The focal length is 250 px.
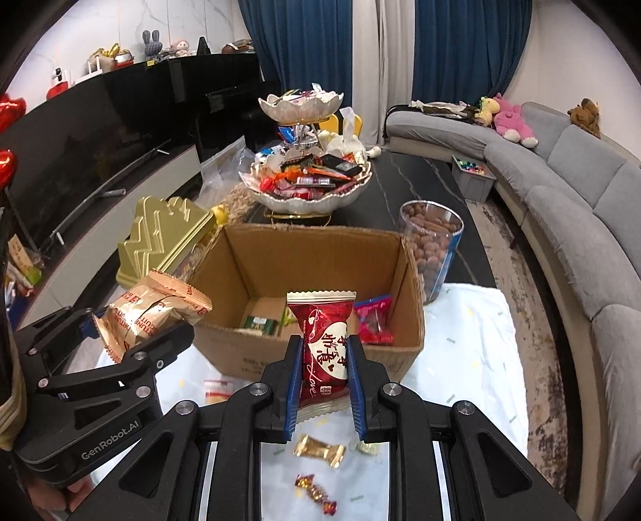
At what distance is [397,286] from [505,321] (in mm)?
237

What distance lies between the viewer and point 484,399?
0.262 meters

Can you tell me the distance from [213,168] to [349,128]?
0.436m

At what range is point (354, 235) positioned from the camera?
28.4 centimetres

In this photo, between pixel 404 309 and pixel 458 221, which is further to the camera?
pixel 458 221

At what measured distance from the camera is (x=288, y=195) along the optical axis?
0.468 metres

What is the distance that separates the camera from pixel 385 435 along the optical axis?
0.203 ft

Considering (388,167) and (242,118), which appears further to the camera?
(242,118)

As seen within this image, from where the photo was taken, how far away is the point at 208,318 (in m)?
0.274

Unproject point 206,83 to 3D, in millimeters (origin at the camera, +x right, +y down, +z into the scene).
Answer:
(-953, -1553, 1374)

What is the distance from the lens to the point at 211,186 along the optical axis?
48.5cm

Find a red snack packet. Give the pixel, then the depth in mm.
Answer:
[323, 337], 111 mm

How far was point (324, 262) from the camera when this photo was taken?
1.051 feet

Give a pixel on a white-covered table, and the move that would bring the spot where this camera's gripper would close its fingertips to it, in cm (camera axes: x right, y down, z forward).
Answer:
[473, 361], offset (22.3, 9.2, 17.8)

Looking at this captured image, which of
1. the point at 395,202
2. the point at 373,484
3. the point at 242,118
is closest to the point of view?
the point at 373,484

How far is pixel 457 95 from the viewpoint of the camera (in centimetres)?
168.9

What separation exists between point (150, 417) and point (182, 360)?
0.992ft

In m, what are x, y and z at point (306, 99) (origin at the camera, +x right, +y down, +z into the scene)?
(-0.036, -0.362, 0.412)

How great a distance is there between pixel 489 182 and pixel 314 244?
1.559 m
